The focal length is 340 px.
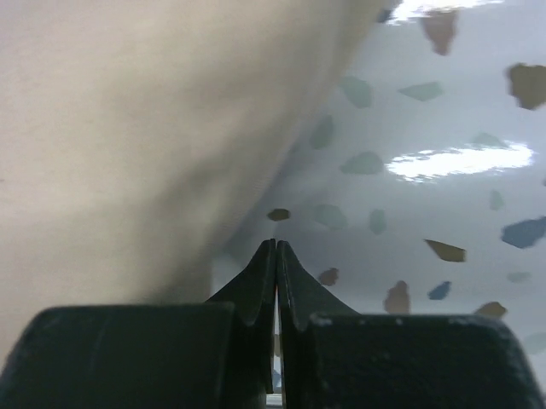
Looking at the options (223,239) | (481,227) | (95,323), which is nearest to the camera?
(95,323)

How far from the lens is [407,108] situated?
0.416ft

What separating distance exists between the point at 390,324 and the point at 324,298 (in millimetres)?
53

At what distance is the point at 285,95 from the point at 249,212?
5.4cm

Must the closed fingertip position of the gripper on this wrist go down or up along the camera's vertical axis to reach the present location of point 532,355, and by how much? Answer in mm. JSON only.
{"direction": "down", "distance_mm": 49}

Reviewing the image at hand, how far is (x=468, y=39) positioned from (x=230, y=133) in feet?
0.310

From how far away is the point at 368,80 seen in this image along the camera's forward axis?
4.96 inches

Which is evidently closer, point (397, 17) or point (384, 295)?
point (397, 17)

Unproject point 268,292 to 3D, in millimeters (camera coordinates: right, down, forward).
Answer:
(-3, 22, 91)

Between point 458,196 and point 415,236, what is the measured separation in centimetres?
2.4

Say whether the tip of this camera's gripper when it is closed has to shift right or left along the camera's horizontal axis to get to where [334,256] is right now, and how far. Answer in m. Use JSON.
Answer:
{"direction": "right", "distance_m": 0.027}

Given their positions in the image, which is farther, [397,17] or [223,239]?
[223,239]

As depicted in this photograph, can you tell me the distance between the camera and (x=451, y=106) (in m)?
0.124

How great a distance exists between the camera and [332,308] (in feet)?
0.113

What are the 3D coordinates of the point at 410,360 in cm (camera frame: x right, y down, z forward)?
(1.2, 1.4, 3.1)

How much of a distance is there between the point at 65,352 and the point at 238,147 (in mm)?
120

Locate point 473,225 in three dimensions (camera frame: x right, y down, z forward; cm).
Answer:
(8.0, 0.6, 13.7)

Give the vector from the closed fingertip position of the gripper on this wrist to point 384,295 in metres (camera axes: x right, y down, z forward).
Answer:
(0.050, 0.022, 0.006)

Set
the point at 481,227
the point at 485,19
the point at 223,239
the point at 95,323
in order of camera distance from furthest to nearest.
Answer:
the point at 223,239
the point at 481,227
the point at 485,19
the point at 95,323

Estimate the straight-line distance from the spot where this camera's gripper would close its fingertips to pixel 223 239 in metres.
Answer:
0.029

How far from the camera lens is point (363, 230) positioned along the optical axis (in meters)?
0.147

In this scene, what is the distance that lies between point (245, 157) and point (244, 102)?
23 millimetres

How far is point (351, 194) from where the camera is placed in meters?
0.143

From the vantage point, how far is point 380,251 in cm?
14.9

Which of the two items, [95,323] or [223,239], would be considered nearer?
[95,323]

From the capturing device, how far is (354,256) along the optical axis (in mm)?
152

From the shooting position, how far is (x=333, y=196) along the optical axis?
5.68 inches
